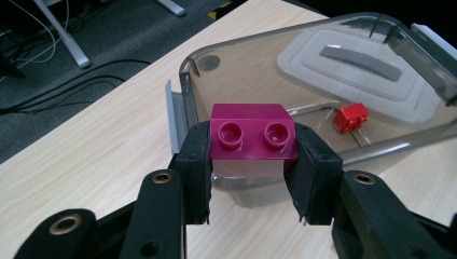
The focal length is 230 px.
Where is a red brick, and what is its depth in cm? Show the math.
Location: (349, 118)
Edge pixels: (346, 105), (354, 129)
Size in the image = sqrt((354 - 346)^2 + (129 - 105)^2) = 25 px
Physical size: about 3.5 cm
Distance = focal length * physical size / size in the image = 230 * 3.5 / 25 = 32.2 cm
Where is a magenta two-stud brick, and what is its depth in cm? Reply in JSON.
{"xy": [253, 139], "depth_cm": 8.7}
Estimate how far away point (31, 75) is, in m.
1.464
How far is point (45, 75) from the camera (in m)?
1.450
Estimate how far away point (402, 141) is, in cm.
16.9
